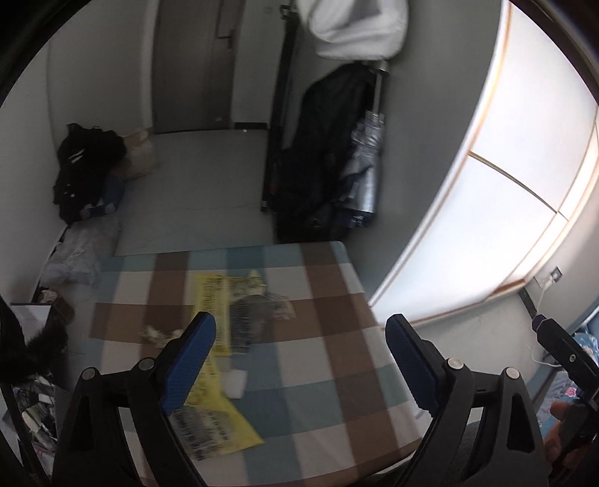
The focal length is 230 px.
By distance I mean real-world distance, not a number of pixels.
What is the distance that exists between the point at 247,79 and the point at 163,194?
1.469 metres

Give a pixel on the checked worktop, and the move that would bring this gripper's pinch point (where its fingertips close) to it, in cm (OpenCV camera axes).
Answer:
(321, 359), offset (3.1, 10.4, 15.3)

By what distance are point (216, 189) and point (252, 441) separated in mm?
1289

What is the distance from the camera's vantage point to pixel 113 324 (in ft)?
0.809

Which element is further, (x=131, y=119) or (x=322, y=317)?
(x=131, y=119)

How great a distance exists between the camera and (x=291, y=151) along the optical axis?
413 mm

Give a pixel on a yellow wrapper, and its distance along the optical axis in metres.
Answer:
[210, 299], 0.299 metres

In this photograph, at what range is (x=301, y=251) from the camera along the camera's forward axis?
0.406 metres

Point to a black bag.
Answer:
[82, 168]

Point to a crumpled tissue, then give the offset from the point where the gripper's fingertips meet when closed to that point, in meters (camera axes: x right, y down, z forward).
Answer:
[153,334], offset (-0.180, 0.063, 0.103)

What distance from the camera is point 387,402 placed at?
0.246 meters

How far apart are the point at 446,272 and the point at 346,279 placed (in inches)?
11.50

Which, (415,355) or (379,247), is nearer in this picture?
(415,355)

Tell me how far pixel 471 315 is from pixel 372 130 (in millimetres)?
1040

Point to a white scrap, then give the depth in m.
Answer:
(235, 380), 0.230 m

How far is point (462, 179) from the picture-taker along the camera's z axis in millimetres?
264

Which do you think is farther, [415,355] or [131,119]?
[131,119]

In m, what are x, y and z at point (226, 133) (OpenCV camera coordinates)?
(-0.698, -1.181, 1.927)

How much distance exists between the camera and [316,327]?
31.5 cm

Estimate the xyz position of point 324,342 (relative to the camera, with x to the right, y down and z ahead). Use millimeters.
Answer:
(35, 119, 301)

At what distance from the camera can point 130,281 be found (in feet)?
0.984

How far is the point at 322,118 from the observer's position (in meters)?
0.350
